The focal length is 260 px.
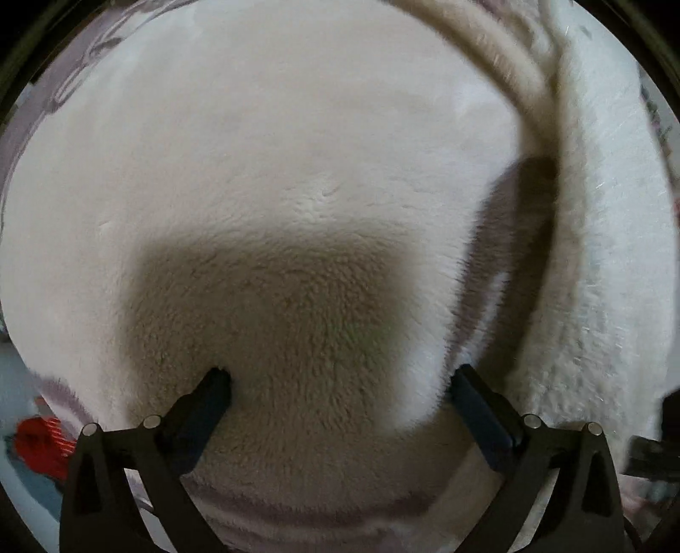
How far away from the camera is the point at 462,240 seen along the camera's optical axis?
11.3cm

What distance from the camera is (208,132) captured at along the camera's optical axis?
11.1cm

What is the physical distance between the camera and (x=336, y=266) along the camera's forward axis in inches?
4.28

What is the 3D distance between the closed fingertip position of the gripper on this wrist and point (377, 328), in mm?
32

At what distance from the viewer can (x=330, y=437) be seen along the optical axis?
0.342ft

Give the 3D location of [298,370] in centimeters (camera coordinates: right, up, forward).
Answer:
(-1.9, -3.4, 10.6)

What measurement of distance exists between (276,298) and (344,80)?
13.3 cm

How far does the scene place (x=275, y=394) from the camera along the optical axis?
10.4 cm

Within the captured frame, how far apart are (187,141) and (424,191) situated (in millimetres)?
133

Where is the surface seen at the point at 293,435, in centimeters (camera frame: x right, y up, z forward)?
(-2.3, -6.7, 10.3)

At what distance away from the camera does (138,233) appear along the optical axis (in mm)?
105

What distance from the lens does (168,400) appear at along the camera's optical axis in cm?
10.1

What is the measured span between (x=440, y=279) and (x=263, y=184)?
93 millimetres

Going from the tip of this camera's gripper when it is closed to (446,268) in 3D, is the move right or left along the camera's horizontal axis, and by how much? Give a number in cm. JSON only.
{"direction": "right", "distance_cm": 4.7}

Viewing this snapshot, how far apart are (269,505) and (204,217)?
0.503 feet

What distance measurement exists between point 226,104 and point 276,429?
0.581 feet

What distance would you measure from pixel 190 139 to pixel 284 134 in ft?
0.19

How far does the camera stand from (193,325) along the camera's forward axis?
105 millimetres

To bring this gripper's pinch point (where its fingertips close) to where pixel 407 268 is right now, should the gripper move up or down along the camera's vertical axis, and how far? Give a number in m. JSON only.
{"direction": "up", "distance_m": 0.044}

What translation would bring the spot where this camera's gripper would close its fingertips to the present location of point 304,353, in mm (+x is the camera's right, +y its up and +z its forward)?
(-16, 8, -24)

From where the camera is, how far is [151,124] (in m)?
0.11

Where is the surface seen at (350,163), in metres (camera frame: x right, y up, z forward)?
(0.003, 0.060, 0.113)
